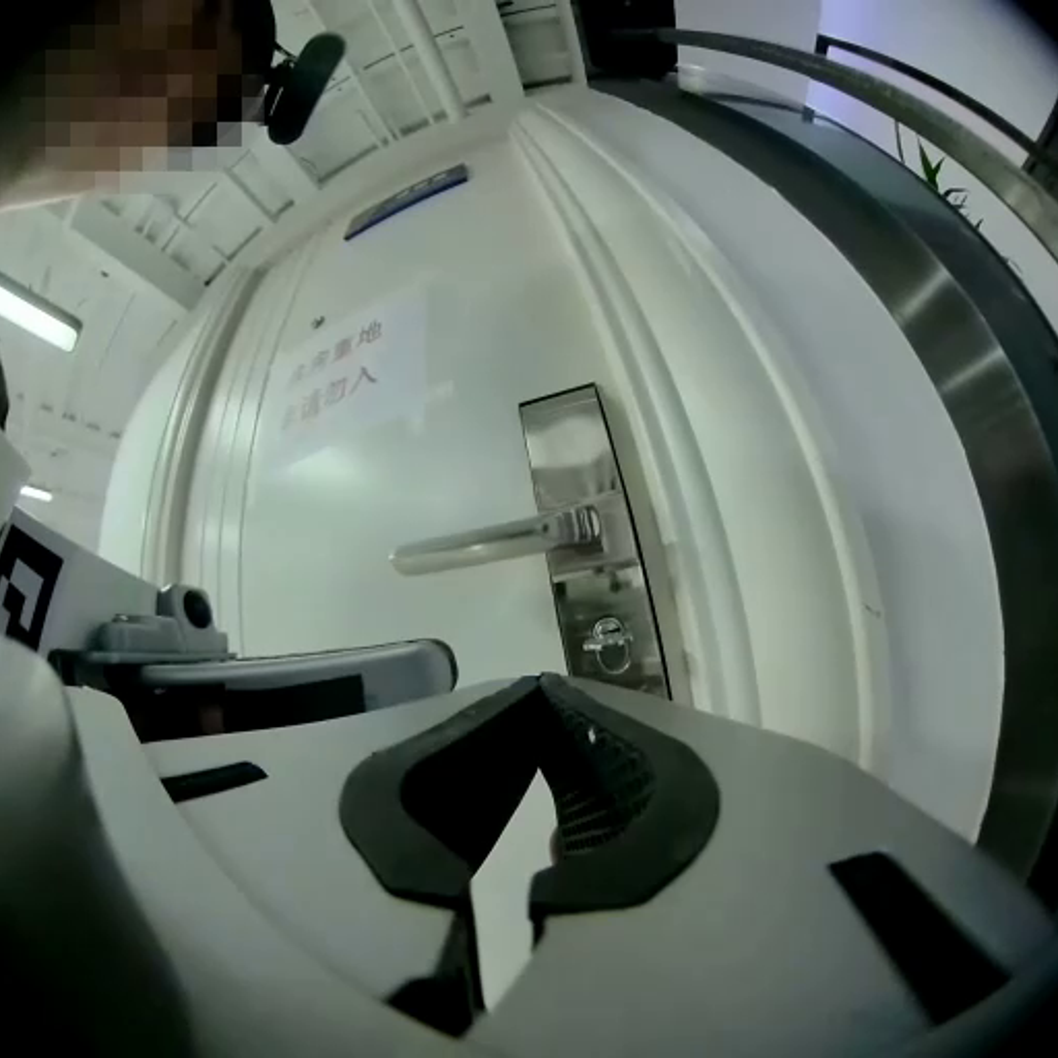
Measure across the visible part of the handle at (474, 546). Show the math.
Physical size ≈ 12.7 cm
Endpoints: (393, 562), (600, 522)
Size in pixels = √((600 − 393)² + (562 − 522)²) = 211 px
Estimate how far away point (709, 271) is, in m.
0.192
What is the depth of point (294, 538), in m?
0.308
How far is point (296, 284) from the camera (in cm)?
48.0
